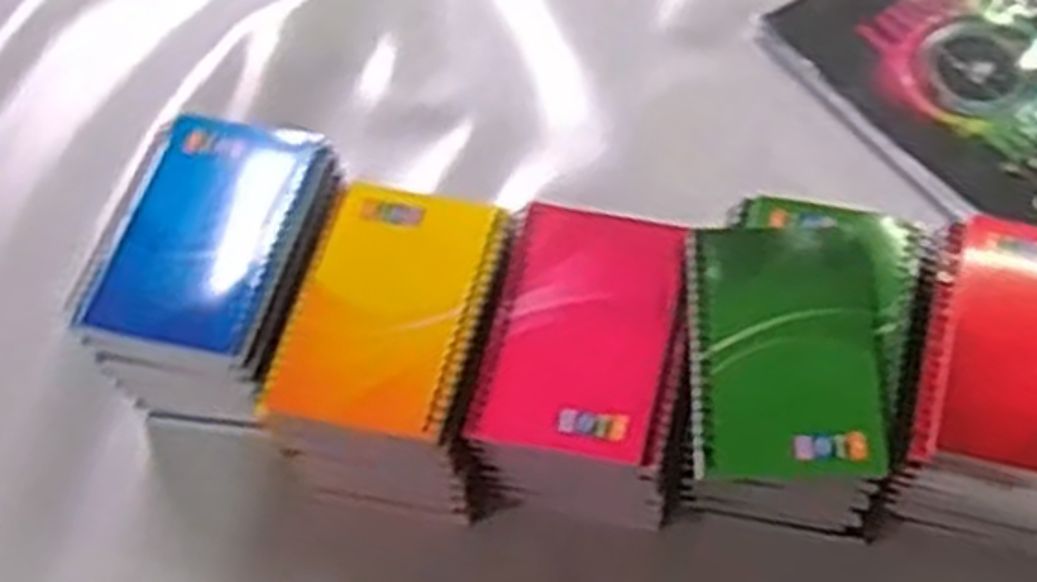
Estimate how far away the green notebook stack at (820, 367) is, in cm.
61.2
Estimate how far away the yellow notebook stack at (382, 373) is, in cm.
62.9
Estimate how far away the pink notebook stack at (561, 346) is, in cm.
62.4
